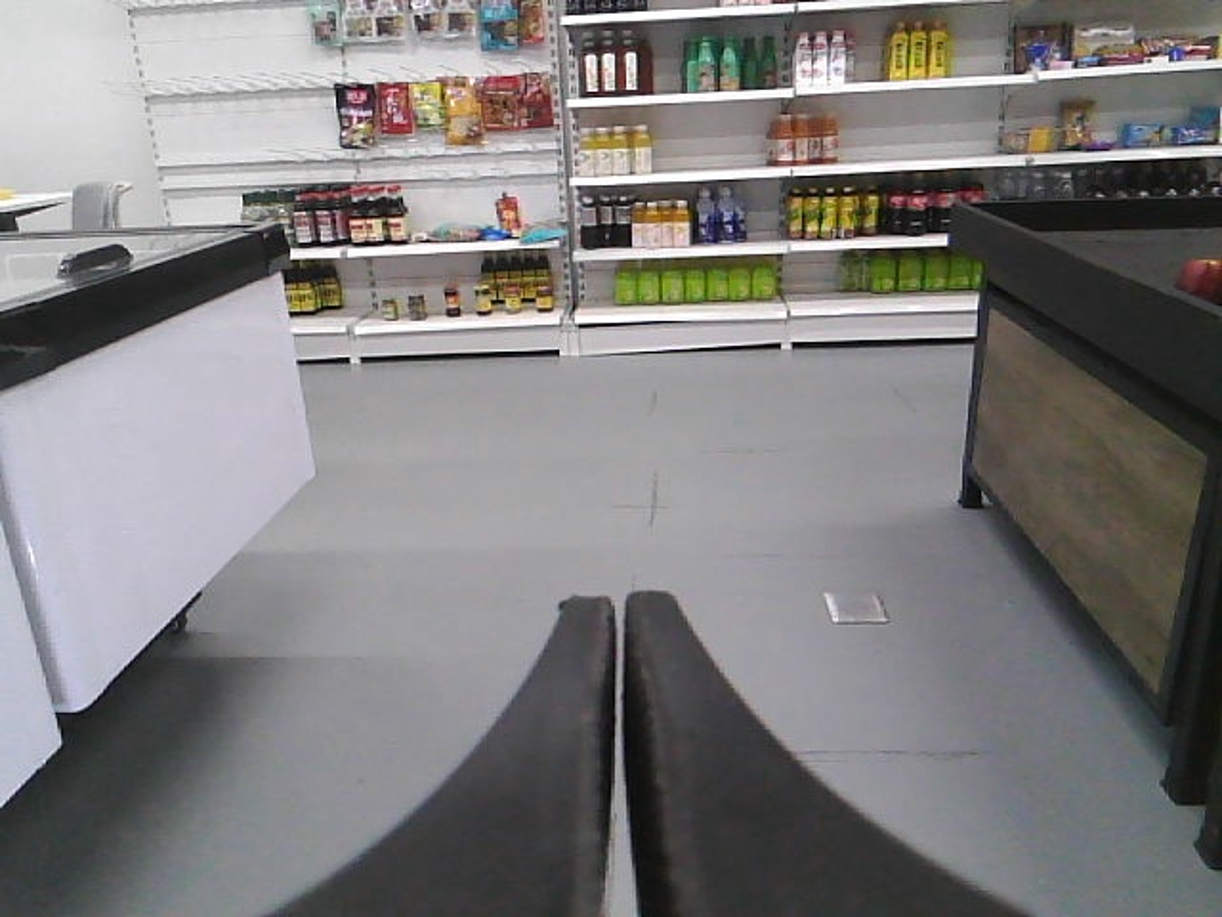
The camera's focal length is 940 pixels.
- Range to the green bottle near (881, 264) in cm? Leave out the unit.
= 403.0
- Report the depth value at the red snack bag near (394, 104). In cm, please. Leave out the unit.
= 407.2
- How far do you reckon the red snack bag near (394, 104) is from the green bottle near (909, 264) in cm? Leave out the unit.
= 230.2
